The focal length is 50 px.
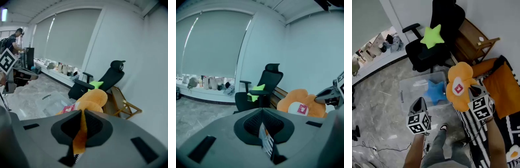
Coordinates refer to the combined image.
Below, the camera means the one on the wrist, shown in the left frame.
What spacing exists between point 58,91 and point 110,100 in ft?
4.245

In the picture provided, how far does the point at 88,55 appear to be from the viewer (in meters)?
0.977

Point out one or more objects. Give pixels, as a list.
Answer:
- person (12, 43)

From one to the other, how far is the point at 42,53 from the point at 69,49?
1439 millimetres

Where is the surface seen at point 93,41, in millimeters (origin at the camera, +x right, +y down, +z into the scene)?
(189, -876, 830)

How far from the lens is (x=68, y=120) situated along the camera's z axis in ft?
0.198

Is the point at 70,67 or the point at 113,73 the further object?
the point at 70,67

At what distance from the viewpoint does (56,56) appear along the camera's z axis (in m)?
1.466

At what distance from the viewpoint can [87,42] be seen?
3.449 feet

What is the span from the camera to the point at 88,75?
1.060 metres

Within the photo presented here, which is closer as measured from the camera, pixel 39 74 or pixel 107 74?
pixel 107 74

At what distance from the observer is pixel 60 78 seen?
148.5 cm

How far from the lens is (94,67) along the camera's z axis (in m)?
1.014

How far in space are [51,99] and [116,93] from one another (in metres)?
1.126

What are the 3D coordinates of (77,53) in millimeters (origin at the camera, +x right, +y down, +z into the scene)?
(-175, -832, 1241)

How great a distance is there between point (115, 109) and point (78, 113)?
903 mm

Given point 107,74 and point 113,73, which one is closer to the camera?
point 113,73

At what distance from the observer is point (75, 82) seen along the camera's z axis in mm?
525
